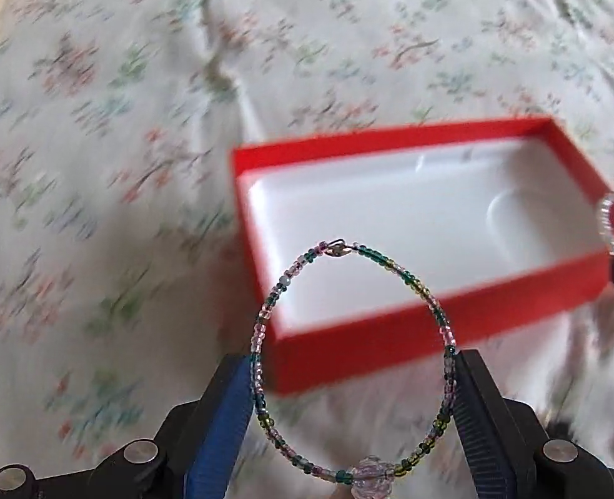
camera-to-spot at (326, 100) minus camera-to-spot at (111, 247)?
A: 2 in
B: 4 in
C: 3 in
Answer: C
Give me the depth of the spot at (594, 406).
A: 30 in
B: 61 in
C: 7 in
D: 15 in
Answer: C
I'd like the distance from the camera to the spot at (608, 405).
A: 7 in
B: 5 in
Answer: A
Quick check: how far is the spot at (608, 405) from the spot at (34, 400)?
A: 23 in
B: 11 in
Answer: B
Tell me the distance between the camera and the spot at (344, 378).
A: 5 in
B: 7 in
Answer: B
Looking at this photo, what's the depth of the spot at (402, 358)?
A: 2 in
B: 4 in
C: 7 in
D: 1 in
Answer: C
